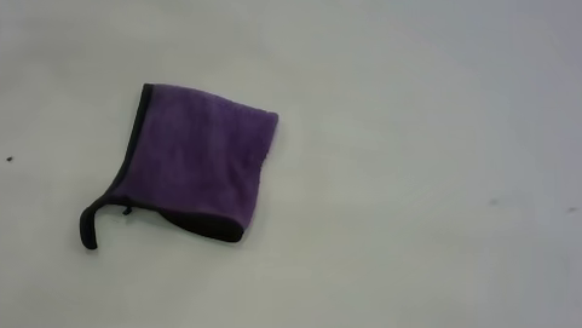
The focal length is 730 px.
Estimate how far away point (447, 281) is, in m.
0.532
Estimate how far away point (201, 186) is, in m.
0.555
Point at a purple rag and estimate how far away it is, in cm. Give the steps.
Location: (197, 151)
Edge pixels: (122, 164), (255, 199)
Apparent size = √((255 − 122)² + (199 − 164)²) = 138 px
Real size ≈ 10.7 cm
Distance from the camera = focal length × real size ÷ apparent size = 730 × 10.7 ÷ 138 = 56.6 cm
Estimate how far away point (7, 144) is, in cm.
58.0
